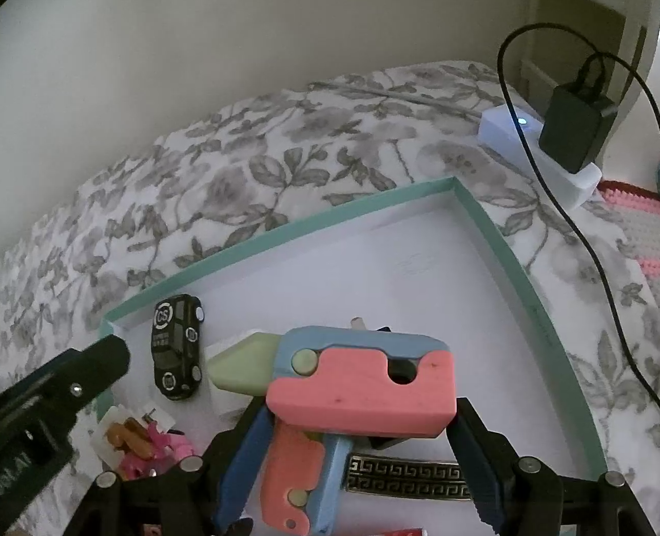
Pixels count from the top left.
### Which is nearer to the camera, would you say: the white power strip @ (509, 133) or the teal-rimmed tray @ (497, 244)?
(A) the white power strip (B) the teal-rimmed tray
B

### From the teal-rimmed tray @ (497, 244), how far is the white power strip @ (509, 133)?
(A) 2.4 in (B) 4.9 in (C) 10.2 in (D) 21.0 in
B

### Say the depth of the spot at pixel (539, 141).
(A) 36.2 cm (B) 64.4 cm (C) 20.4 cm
C

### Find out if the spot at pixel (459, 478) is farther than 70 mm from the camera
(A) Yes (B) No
A

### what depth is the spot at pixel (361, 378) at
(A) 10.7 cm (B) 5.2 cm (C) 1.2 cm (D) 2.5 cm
A

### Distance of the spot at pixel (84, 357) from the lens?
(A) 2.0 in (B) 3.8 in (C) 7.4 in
B

